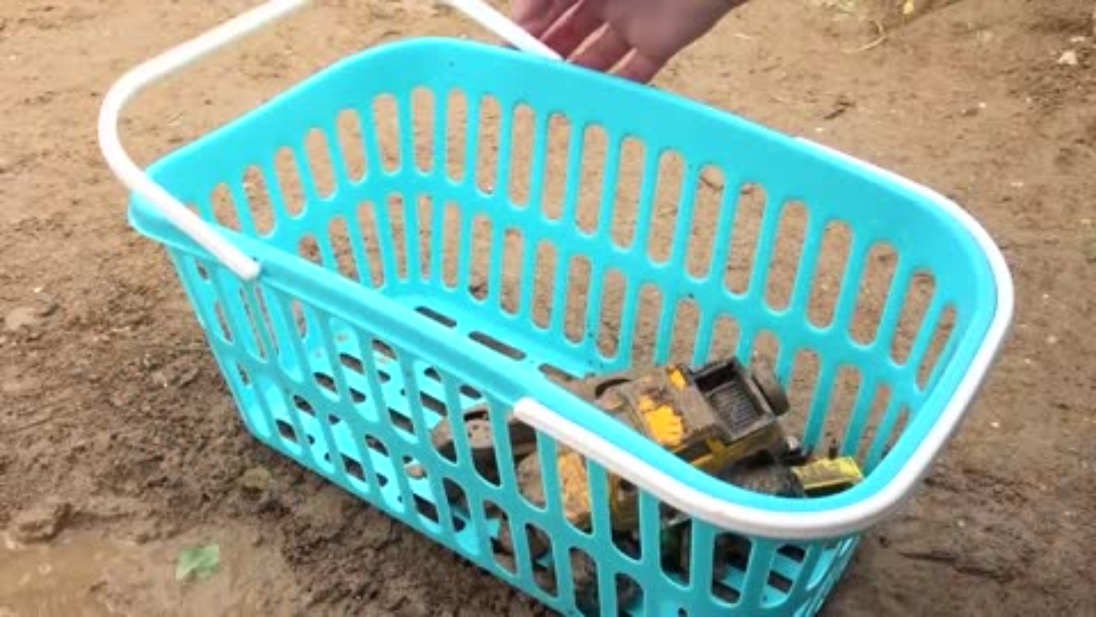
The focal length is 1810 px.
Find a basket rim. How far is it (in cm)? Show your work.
Location: (651, 455)
Endpoints: (131, 215), (946, 442)
Span in pixels = √((946 − 131)² + (442 − 215)²) = 846 px
Physical span ≈ 36.6 cm
Depth = focal length × physical span / span in pixels = 1810 × 36.6 / 846 = 78.3 cm
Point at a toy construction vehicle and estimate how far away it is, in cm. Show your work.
Location: (677, 426)
Endpoints: (519, 478), (784, 394)
Span in pixels = √((784 − 519)² + (478 − 394)²) = 278 px
Physical span ≈ 14.8 cm
Depth = focal length × physical span / span in pixels = 1810 × 14.8 / 278 = 96.4 cm
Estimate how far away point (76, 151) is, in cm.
131.7
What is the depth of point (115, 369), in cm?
112.8
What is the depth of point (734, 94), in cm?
138.2
